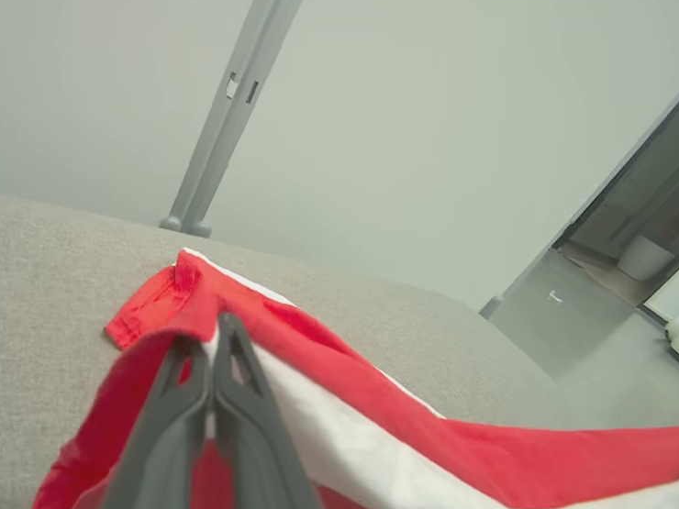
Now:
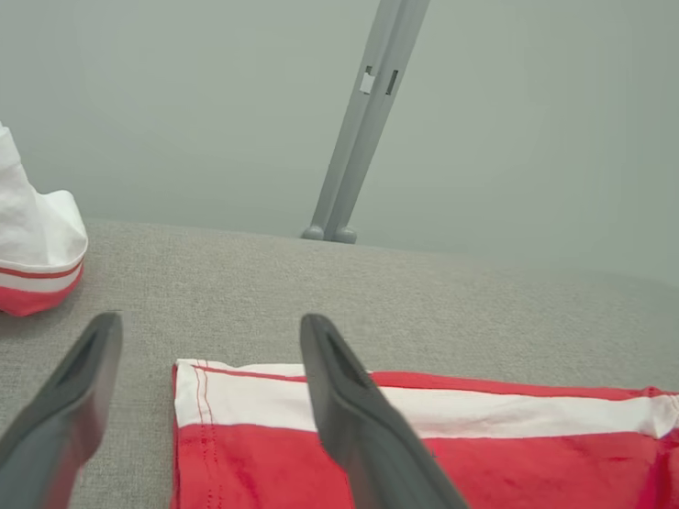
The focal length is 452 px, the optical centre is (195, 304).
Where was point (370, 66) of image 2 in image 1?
[234, 72]
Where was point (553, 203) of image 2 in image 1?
[374, 220]
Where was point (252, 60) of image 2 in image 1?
[124, 43]
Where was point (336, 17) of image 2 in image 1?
[207, 19]
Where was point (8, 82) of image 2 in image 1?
out of view
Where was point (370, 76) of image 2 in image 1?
[234, 82]
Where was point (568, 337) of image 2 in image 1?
[361, 332]
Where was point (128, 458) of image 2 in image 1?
out of view
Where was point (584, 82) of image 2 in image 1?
[405, 121]
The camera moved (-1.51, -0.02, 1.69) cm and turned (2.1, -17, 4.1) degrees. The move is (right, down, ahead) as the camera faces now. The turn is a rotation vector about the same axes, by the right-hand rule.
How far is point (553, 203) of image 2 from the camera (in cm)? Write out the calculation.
Same point in image 1: (374, 220)
Lens distortion: too large to triangulate
Depth ~ 80.0 cm
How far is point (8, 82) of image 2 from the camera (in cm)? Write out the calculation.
Same point in image 1: out of view, so can't triangulate
Depth ~ 61.2 cm
